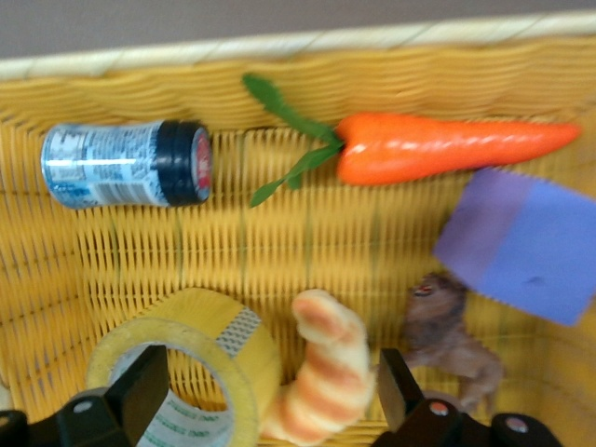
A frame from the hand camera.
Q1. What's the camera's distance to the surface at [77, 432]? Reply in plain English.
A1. That's 9.5 centimeters.

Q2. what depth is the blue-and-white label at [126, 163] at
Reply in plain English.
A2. 18.5 centimeters.

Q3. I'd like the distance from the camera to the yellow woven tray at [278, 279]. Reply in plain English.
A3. It's roughly 24.7 centimeters from the lens.

